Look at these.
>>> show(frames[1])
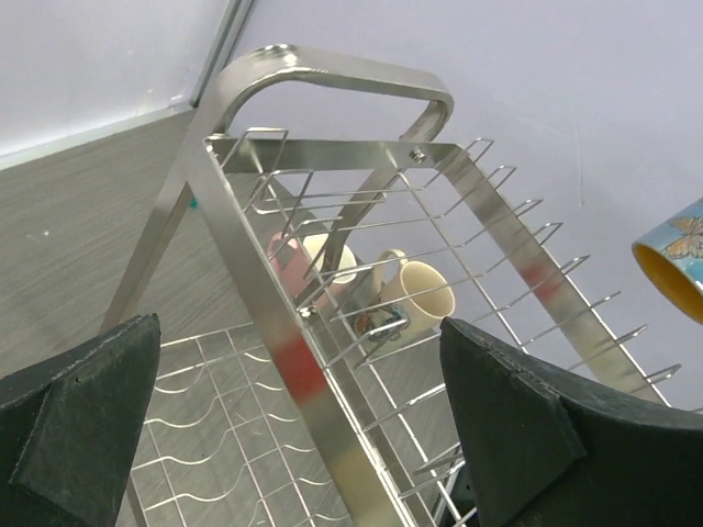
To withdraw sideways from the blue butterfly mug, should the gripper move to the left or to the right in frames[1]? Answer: left
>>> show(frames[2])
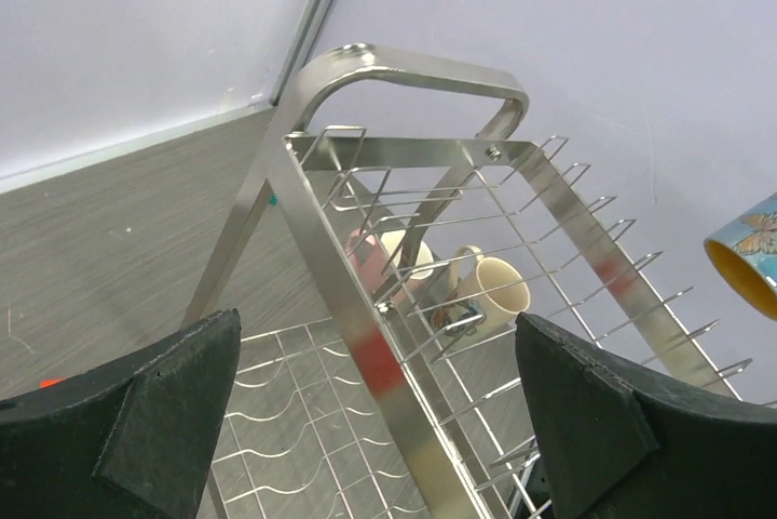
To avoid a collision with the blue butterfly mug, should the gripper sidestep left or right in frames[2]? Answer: left
